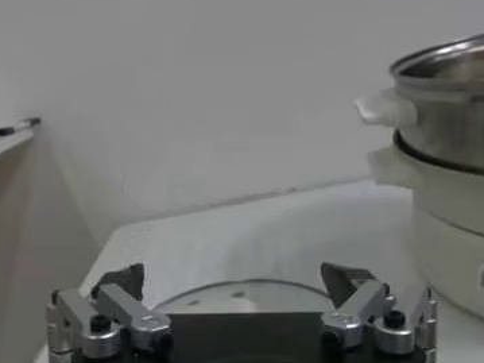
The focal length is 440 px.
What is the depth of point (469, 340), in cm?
37.3
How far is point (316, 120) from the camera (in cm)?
73.0
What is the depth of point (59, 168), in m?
0.774
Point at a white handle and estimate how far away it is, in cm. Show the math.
Pixel: (384, 108)
Edges: (360, 114), (412, 104)
Size in the image = √((412 - 360)² + (114 - 104)²) = 53 px
Real size ≈ 4.5 cm
Distance = focal length × real size / size in the image = 440 × 4.5 / 53 = 37.4 cm
